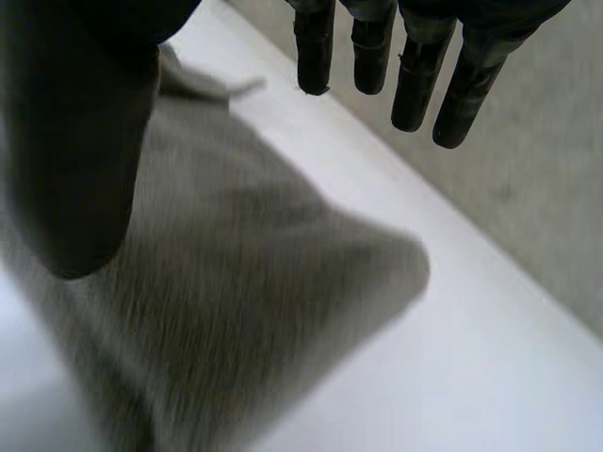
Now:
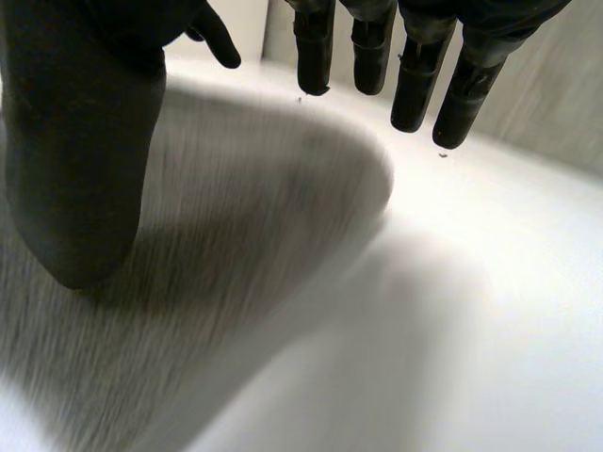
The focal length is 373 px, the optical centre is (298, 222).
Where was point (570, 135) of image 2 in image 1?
[437, 155]
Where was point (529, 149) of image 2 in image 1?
[407, 157]
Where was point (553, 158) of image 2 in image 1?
[421, 170]
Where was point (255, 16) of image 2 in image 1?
out of view
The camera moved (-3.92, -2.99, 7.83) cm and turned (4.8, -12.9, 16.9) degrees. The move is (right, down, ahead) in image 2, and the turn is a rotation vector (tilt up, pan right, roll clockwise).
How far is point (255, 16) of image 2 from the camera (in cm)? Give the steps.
Same point in image 1: out of view, so can't triangulate
Depth by eye ≈ 82.5 cm
